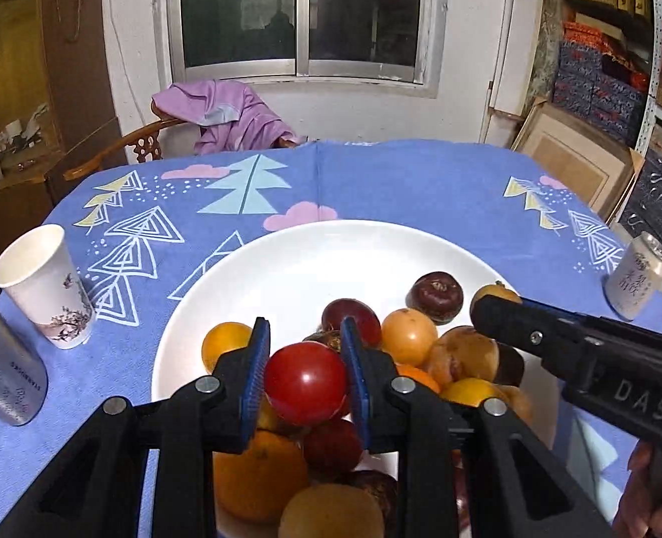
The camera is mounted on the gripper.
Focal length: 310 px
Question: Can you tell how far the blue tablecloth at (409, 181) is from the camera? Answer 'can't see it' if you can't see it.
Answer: About 0.393 m

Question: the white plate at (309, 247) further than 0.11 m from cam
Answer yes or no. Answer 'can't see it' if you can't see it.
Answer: Yes

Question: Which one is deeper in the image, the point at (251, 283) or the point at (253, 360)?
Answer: The point at (251, 283)

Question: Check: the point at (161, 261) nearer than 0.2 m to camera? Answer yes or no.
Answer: No

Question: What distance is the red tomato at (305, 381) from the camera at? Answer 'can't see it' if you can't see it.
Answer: About 0.095 m

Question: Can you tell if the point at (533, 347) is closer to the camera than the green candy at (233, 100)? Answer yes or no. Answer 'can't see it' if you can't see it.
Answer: can't see it

